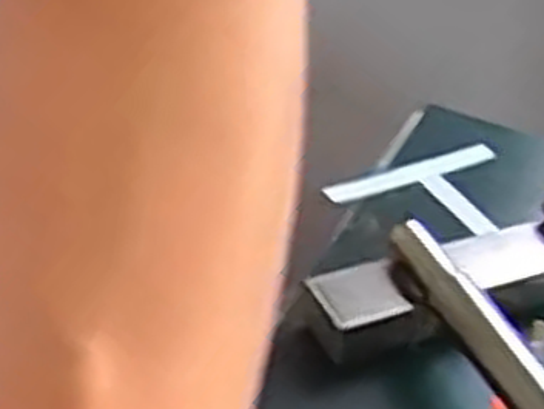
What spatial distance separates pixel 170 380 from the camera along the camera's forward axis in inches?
8.45

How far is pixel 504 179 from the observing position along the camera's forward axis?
27.03 inches

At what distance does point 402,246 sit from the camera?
0.56 metres

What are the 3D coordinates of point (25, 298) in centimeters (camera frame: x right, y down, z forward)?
(-4.5, 1.7, 21.8)

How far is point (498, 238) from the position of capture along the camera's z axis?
23.56 inches

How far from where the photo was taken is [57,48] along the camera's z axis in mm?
244

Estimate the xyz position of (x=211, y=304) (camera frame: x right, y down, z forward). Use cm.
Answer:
(-1.1, 1.9, 22.5)

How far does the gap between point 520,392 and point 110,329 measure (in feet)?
1.03

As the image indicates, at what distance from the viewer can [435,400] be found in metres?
0.56

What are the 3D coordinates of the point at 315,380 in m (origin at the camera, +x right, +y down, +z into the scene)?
(0.020, 0.081, 0.540)

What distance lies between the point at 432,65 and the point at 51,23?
50.62 inches

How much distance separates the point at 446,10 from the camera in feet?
4.78

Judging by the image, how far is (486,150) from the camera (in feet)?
2.24

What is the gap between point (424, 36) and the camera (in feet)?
4.91
